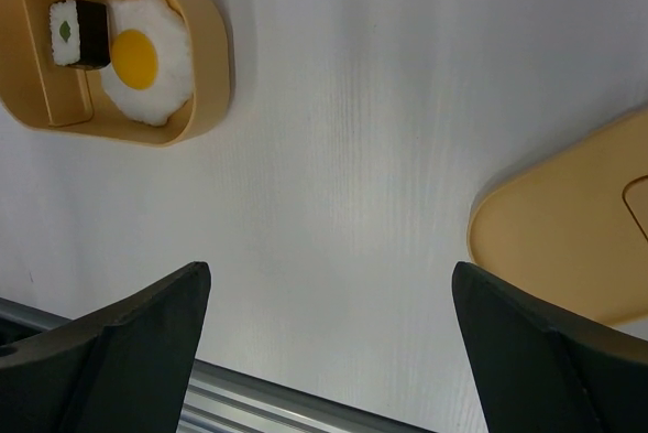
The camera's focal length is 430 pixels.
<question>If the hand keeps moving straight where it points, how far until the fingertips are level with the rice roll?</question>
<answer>Around 19.5 cm.</answer>
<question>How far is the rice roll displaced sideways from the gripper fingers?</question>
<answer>Left by 16.5 cm.</answer>
